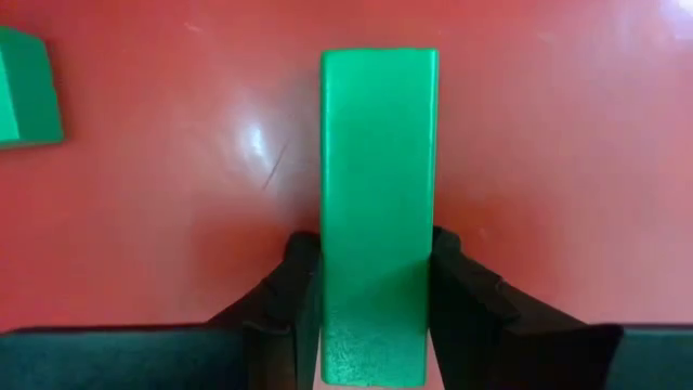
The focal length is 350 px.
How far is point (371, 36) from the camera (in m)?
0.105
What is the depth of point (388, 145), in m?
0.088
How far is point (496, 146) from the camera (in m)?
0.109
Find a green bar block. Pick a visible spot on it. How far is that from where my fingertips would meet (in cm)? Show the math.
Where the fingertips would meet: pixel (377, 255), depth ≈ 10.9 cm
Green bar block: pixel (379, 81), depth ≈ 8.6 cm
Ahead = object depth - fingertip depth = 8.6 - 10.9 = -2.3 cm
Right of the fingertips ≈ -0.2 cm
Down from the fingertips ≈ -4.6 cm
Straight-line distance = √(ahead² + right² + down²) = √((-2.3)² + (-0.2)² + (-4.6)²) = 5.1 cm
